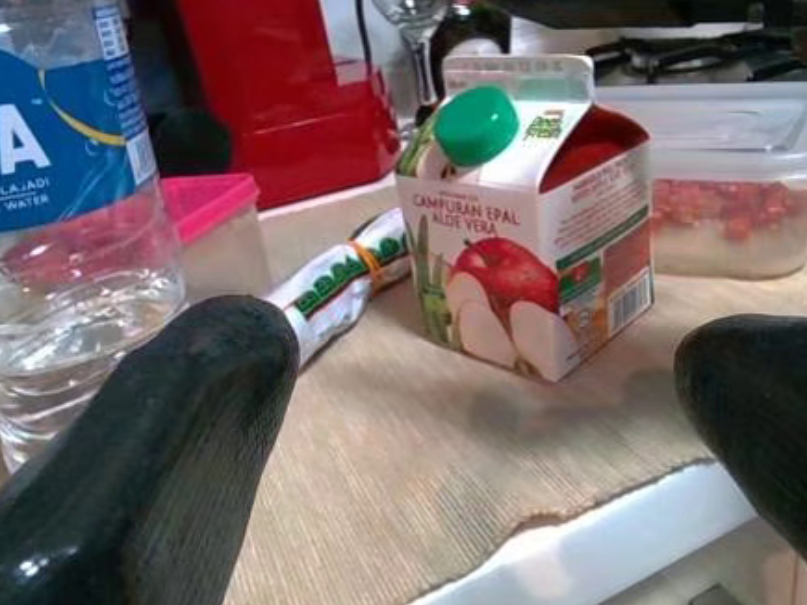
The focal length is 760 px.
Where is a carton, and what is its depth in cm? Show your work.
Location: (527, 240)
Endpoints: (522, 58), (527, 371)
Size in pixels = sqrt((527 - 522)^2 + (371 - 58)^2) = 313 px
True size ≈ 10.8 cm
Distance from the camera = focal length * true size / size in pixels = 760 * 10.8 / 313 = 26.2 cm
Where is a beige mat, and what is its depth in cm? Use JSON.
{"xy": [423, 433], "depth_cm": 24.7}
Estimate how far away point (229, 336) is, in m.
0.082
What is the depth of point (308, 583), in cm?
19.6
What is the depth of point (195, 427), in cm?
6.8
